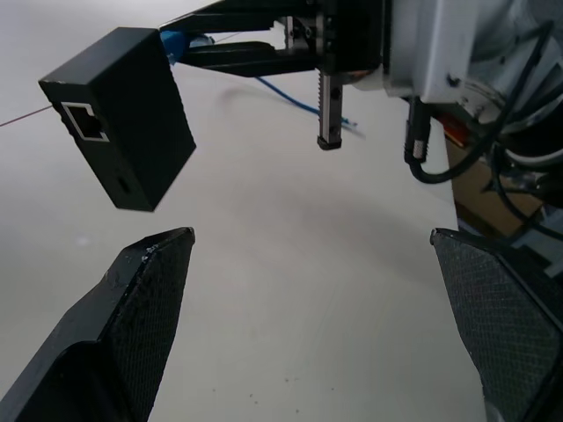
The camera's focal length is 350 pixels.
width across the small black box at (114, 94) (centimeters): 4.3
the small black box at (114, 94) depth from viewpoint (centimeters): 10.7
